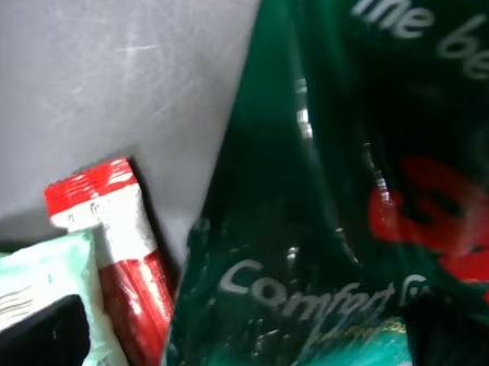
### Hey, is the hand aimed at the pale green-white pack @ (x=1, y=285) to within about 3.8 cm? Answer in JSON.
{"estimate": false}

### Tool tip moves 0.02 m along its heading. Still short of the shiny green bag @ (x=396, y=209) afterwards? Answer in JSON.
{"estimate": true}

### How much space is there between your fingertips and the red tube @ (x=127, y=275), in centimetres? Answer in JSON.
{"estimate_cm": 5.4}

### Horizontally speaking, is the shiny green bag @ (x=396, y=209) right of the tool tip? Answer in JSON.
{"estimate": true}

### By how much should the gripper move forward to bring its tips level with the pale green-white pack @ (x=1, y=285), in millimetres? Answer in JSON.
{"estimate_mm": 13}

